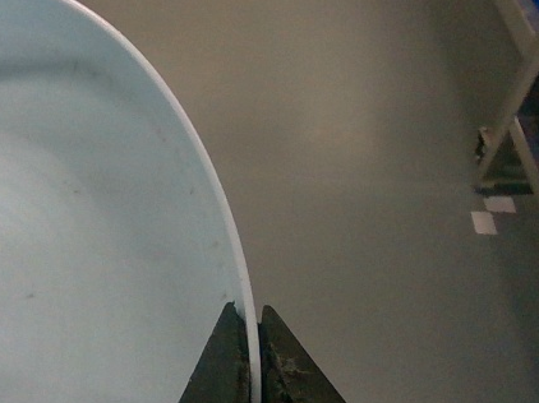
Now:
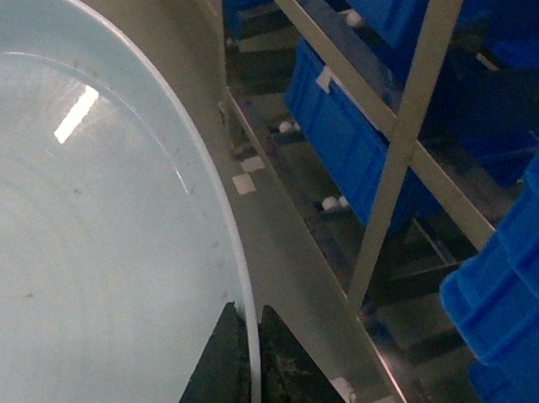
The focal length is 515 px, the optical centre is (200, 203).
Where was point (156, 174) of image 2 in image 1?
moved
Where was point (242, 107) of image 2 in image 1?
[530, 144]
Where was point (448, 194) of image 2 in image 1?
out of view
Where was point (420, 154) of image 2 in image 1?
out of view
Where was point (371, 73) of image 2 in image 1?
out of view
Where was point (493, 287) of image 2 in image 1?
out of view
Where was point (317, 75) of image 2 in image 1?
out of view
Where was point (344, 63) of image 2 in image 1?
out of view
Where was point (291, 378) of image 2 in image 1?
on the gripper
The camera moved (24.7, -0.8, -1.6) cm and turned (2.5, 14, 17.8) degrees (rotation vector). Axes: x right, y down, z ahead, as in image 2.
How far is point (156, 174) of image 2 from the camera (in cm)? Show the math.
Same point in image 1: it moved, so can't triangulate
Depth: about 11.3 cm
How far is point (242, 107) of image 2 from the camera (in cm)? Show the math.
Same point in image 1: (530, 144)
Lens distortion: small
With the camera's turn undone = (530, 144) rotated by (-2.5, -14, -17.8) degrees = (348, 103)
Parallax in x = 348 - 242 = 106 px
Pixels from centre = 348 - 200 = 148 px
Depth = (focal length * move right - pixels from centre * move ahead) / parallax = (515 * 24.7 - 148 * (-1.6)) / 106 = (12720.5 - (-236.8)) / 106 = 12957.3 / 106 = 122.2 cm
